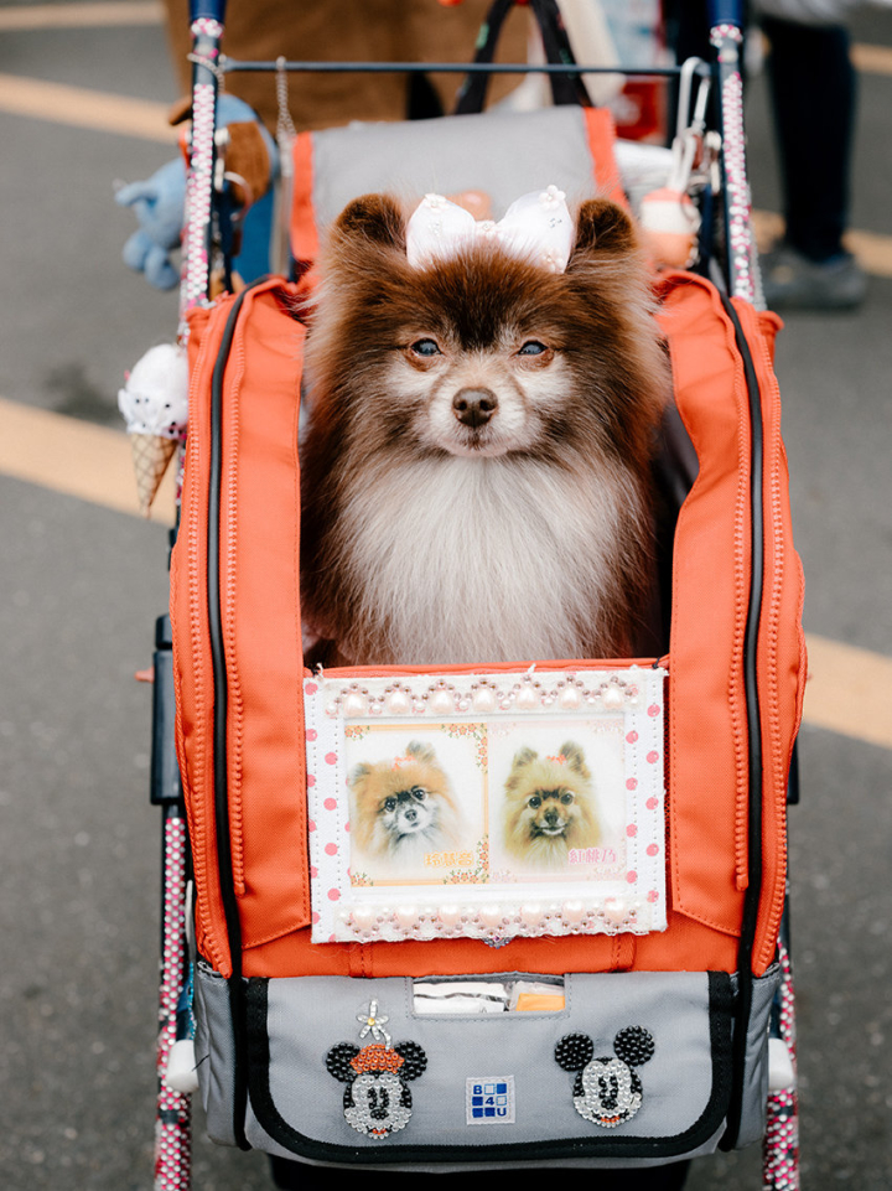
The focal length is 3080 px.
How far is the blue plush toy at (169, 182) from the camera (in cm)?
172.2
